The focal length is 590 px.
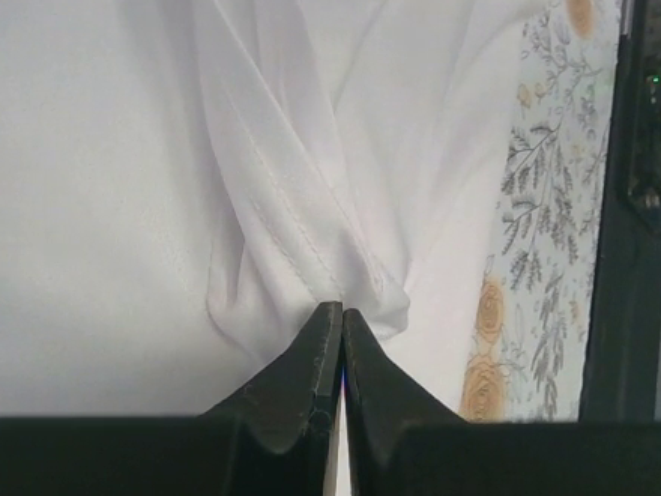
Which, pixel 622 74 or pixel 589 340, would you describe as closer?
pixel 589 340

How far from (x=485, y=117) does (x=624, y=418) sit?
253mm

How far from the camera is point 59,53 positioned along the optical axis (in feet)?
0.481

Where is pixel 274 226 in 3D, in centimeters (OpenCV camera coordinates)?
(-1.5, -0.6, 16.1)

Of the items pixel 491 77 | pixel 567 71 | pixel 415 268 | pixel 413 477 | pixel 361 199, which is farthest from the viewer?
pixel 567 71

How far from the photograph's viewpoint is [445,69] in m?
0.250

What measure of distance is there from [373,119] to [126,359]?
120mm

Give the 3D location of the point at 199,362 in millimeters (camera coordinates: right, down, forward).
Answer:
(-37, 33, 168)

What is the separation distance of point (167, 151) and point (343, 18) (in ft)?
0.288

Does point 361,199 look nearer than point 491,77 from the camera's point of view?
Yes

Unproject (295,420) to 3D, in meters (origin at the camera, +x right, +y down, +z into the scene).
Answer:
(-0.005, 0.022, 0.077)

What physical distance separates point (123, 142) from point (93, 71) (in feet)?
0.063

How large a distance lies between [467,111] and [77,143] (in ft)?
0.561

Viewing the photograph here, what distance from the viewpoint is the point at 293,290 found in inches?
6.28

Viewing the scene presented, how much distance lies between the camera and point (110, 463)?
3.2cm

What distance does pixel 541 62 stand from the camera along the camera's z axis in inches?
13.02

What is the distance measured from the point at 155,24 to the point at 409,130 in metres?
0.105

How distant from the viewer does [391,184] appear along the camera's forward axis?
22.1cm

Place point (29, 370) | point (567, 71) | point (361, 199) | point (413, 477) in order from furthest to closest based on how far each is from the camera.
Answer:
point (567, 71)
point (361, 199)
point (29, 370)
point (413, 477)

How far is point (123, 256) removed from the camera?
0.156 m

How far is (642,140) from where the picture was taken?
419mm

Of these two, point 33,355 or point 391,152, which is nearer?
point 33,355

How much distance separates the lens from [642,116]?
41.9 cm
